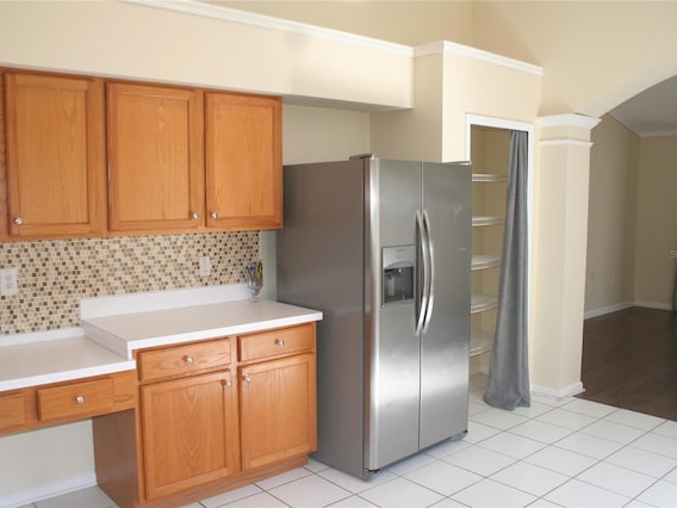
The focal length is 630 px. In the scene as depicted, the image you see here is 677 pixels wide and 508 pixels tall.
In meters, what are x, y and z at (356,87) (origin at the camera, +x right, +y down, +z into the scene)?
(0.11, -0.99, 3.75)

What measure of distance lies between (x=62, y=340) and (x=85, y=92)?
3.91 feet

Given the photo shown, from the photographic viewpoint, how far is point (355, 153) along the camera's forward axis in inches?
170

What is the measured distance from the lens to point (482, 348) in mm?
4575

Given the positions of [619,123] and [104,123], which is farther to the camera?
[619,123]

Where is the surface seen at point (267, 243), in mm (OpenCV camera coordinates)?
(-437, -62, 3862)

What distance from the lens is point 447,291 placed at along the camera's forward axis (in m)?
3.62

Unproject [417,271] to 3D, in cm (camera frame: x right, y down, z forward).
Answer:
(43, 9, 341)

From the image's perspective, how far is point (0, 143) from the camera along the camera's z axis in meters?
2.59

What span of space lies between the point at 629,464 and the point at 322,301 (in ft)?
6.41

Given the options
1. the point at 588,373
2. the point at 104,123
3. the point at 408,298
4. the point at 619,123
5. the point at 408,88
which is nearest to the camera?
the point at 104,123

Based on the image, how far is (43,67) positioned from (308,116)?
5.65 feet

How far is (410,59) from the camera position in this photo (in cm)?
404

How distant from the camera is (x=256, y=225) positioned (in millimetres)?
3477

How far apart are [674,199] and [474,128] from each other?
180 inches

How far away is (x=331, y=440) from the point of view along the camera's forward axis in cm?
345

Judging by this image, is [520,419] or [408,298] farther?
[520,419]

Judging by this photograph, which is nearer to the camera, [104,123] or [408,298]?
[104,123]

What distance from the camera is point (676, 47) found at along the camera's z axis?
3.99m

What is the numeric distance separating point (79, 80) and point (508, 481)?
2882 millimetres

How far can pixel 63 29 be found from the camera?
2.67 metres

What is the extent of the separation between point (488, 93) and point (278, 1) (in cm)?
150

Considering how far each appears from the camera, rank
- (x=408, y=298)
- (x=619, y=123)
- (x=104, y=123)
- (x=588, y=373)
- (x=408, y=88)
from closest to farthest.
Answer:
(x=104, y=123), (x=408, y=298), (x=408, y=88), (x=588, y=373), (x=619, y=123)
